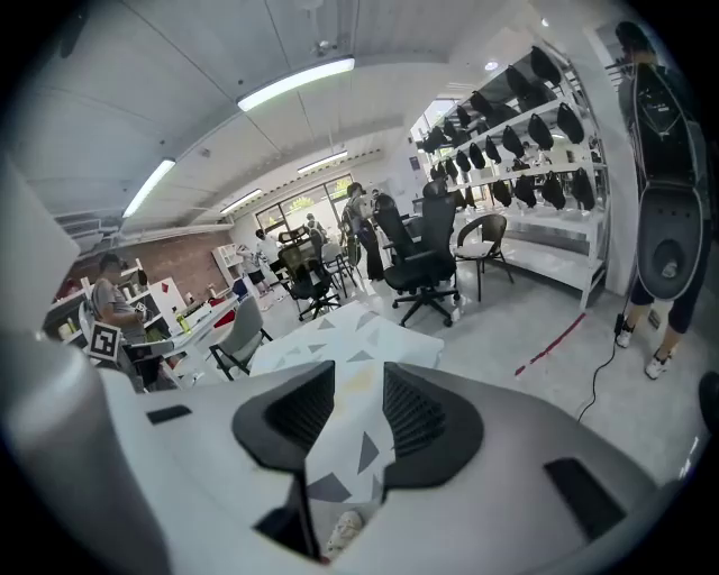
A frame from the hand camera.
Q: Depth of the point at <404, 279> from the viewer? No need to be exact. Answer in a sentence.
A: The camera is 1.3 metres from the point at <404, 279>.
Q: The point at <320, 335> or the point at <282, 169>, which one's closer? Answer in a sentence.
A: The point at <320, 335> is closest.
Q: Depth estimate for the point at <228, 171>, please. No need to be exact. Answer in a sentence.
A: I'd say 2.4 metres.
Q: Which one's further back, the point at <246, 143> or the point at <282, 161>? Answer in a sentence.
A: The point at <282, 161> lies farther out.
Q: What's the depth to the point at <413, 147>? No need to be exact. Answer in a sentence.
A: The depth is 4.4 metres.
